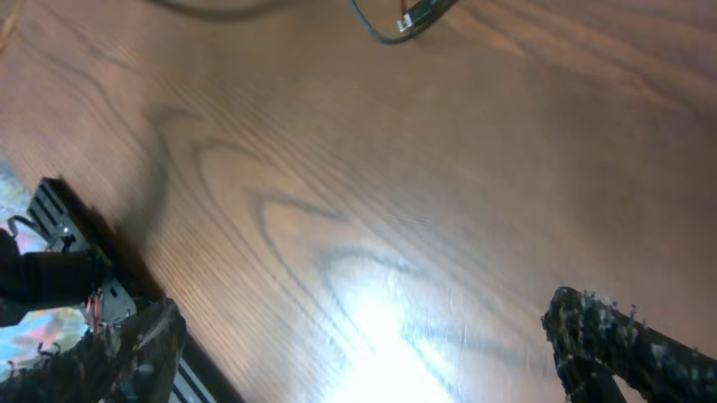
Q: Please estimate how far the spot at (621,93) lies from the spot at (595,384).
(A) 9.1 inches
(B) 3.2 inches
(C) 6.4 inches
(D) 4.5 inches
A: A
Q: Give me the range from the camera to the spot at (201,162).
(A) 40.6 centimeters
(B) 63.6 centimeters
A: A
